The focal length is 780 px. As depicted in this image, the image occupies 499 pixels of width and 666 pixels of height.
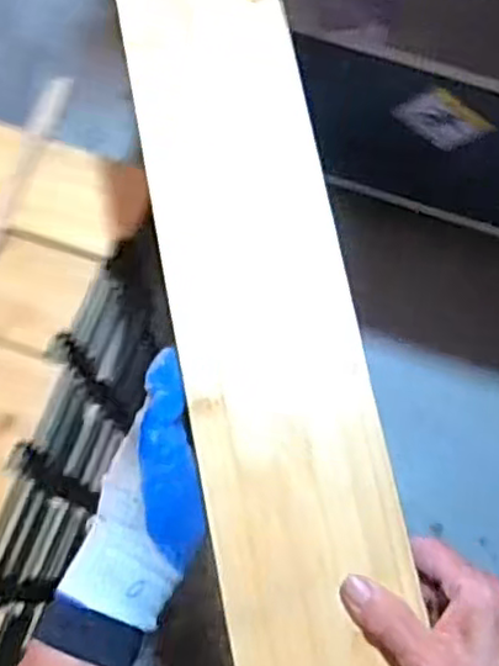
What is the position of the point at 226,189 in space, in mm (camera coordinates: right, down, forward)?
(-15, -97, 526)

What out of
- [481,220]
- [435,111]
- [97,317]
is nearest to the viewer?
[97,317]

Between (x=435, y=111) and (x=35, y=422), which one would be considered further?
(x=435, y=111)

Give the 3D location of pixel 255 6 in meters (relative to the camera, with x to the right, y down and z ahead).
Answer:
(0.005, -0.236, 0.565)

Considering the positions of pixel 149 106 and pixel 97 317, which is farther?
pixel 97 317

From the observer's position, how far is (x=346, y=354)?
0.489 m

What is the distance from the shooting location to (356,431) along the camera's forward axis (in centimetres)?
47.2

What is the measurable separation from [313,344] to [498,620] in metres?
0.190

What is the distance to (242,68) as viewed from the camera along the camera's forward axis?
0.551 metres

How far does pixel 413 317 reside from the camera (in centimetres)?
157.5

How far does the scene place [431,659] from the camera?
41.6 centimetres

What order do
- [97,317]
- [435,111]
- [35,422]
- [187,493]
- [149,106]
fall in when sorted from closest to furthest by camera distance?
[187,493] < [149,106] < [35,422] < [97,317] < [435,111]

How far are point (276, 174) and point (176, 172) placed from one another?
6.8 cm

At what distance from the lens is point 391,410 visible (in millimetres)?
1579

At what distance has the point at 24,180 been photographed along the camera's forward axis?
872 mm

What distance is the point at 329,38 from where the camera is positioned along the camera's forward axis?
123.0 centimetres

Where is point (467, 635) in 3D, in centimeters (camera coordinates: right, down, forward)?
(11.9, 16.4, 42.2)

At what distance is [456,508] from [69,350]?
993mm

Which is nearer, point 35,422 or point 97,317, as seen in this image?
point 35,422

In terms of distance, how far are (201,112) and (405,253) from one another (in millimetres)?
1070

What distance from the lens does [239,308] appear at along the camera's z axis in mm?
499

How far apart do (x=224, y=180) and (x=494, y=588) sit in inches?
11.94

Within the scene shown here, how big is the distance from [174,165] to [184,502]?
221 mm
